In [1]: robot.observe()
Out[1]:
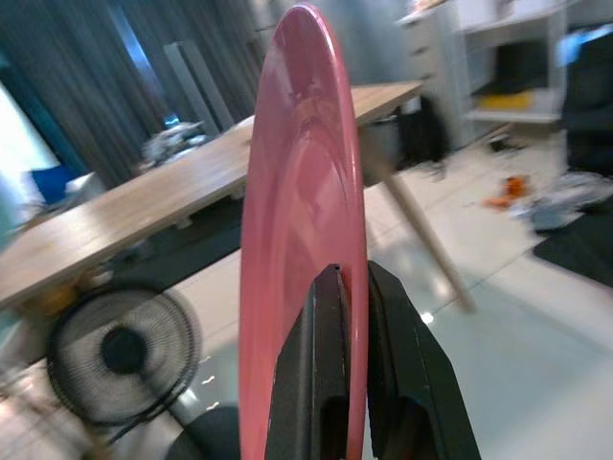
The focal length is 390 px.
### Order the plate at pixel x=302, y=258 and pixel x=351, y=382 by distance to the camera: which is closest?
pixel x=351, y=382

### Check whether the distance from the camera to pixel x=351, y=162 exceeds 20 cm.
no

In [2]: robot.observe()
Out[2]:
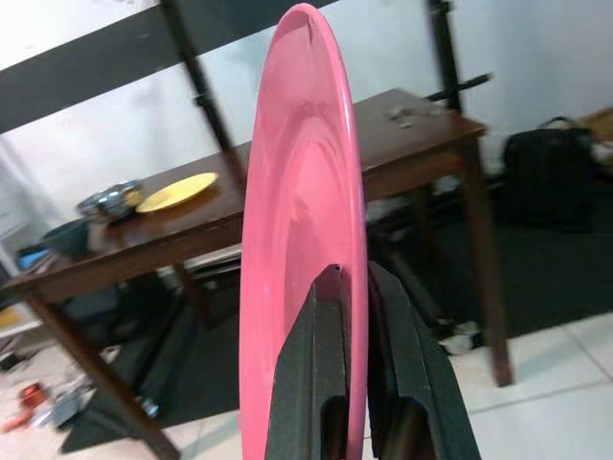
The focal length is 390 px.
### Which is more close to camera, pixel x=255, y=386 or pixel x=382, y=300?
pixel x=382, y=300

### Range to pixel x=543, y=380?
91.8 cm

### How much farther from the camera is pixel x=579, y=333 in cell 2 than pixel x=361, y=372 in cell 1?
92.9 cm

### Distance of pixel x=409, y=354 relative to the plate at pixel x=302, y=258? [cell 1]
9.3 cm

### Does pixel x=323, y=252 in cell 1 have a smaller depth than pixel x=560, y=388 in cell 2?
yes

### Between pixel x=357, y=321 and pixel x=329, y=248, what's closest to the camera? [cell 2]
pixel x=357, y=321

